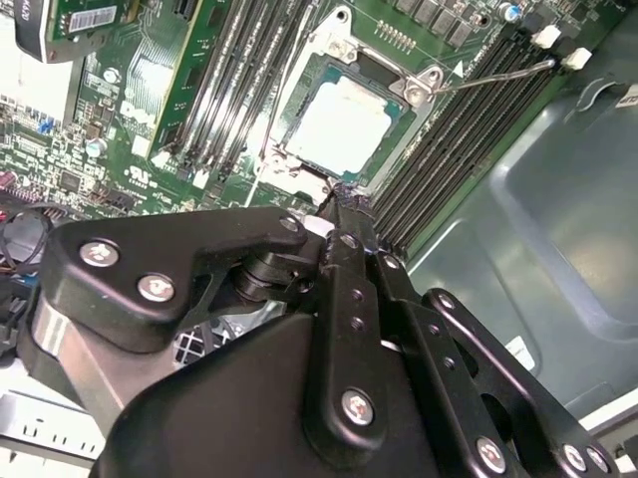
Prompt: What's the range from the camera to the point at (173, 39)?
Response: ~19.8 centimeters

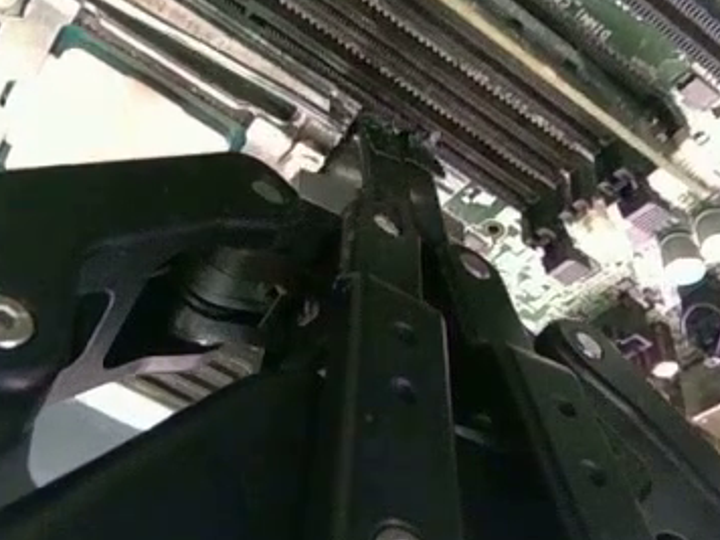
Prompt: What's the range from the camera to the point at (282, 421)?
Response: ~8.0 centimeters

